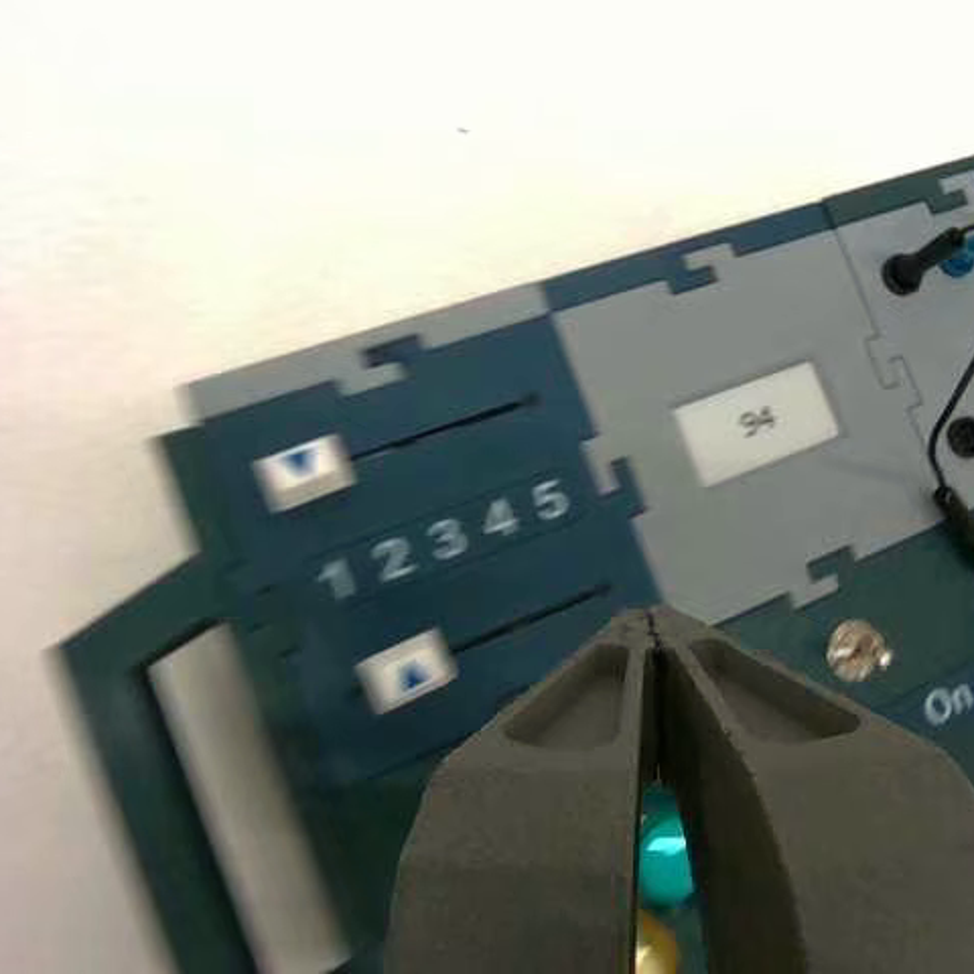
Does the white label at pixel 753,425 have a width larger than 50 millimeters? Reply YES or NO.
=> NO.
What's the z-distance of the white label at pixel 753,425 from the camera? (in millimeters)
=> 265 millimeters, roughly.
